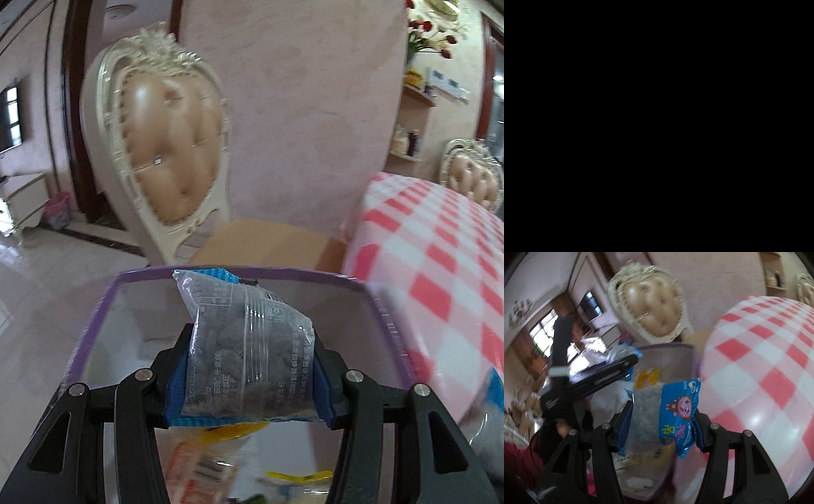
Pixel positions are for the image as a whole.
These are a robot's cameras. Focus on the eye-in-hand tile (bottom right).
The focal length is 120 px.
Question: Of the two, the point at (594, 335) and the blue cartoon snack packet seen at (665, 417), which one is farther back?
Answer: Of the pair the point at (594, 335) and the blue cartoon snack packet seen at (665, 417), the one farther out is the point at (594, 335).

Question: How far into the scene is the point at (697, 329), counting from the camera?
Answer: Relative to the camera, the point at (697, 329) sits at a depth of 121.0 cm.

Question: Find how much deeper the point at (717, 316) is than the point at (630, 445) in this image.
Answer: Taking the point at (630, 445) as the reference, the point at (717, 316) is farther away by 85.2 cm.

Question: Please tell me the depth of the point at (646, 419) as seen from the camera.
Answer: From the viewpoint of this photo, the point at (646, 419) is 9.7 cm away.

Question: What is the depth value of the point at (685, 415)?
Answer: The range from the camera to the point at (685, 415) is 9.1 cm.

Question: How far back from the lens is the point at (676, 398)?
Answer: The estimated depth of the point at (676, 398) from the camera is 9.8 cm.

